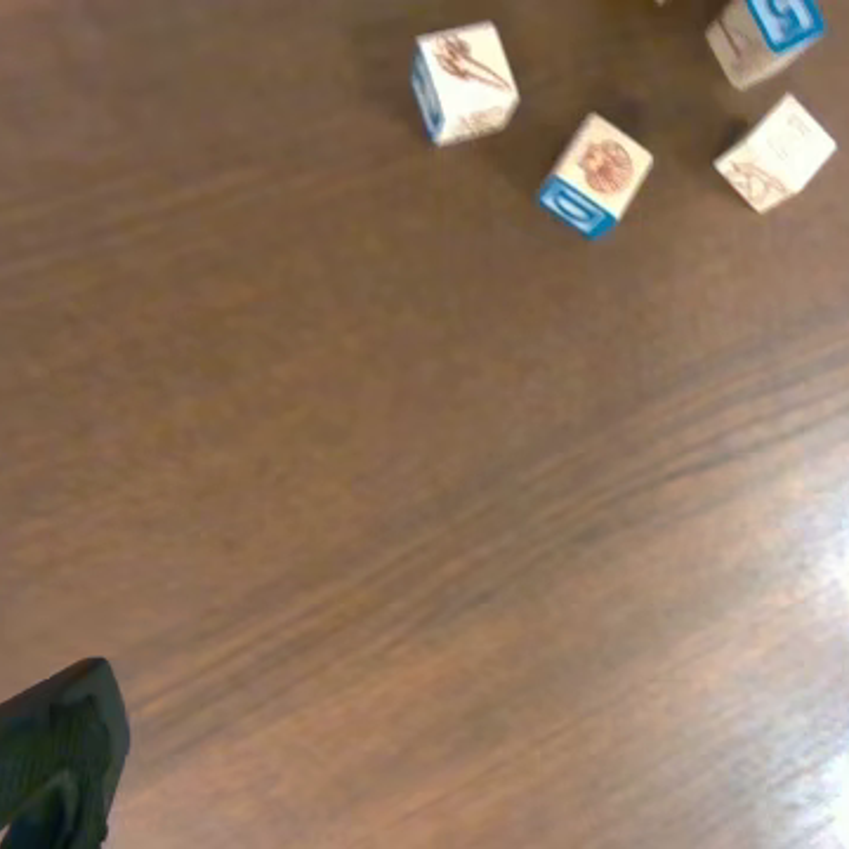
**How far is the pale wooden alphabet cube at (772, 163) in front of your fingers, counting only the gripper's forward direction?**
25.7 cm

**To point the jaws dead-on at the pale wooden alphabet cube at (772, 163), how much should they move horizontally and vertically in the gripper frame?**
right: 11.0 cm, up: 3.1 cm

